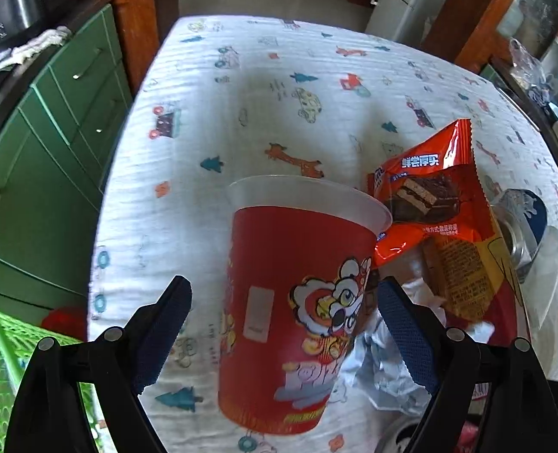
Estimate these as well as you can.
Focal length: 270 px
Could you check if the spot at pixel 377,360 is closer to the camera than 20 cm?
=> Yes
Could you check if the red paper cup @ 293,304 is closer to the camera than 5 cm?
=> No
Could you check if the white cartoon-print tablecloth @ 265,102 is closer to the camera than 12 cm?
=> No
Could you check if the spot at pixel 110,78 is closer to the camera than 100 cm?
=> Yes
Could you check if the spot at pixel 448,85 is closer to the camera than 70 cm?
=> Yes
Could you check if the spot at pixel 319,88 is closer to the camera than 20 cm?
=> No
